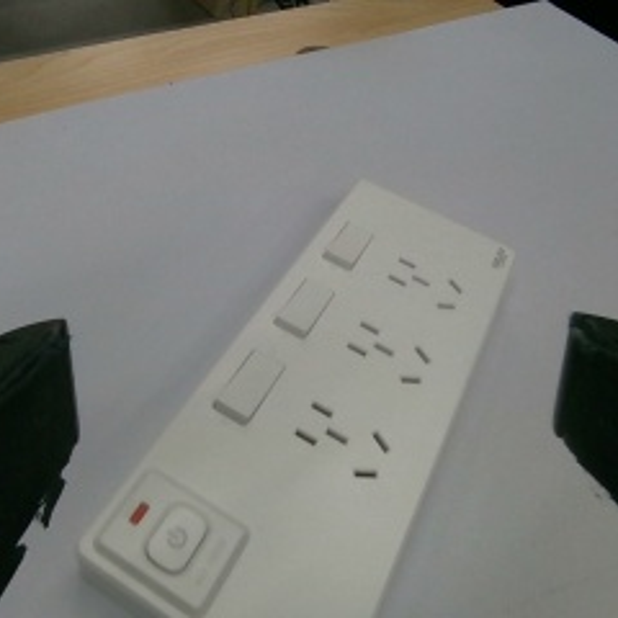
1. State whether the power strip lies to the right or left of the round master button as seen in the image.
right
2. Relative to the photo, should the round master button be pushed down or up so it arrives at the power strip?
up
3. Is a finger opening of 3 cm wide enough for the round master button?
Yes
